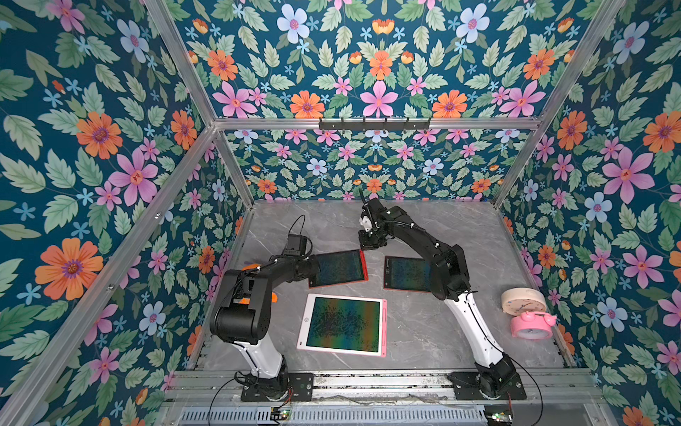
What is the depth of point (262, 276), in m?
0.516
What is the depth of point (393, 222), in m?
0.758
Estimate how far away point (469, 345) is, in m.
0.698
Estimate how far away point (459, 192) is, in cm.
123.5
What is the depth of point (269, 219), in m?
1.176
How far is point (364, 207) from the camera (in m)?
0.873
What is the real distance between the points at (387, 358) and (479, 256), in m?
0.542
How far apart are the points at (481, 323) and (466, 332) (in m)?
0.046
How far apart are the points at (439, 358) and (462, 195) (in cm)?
75.2
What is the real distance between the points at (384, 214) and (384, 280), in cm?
30.5
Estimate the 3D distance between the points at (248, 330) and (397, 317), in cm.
53.9
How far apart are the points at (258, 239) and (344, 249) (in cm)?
37.1
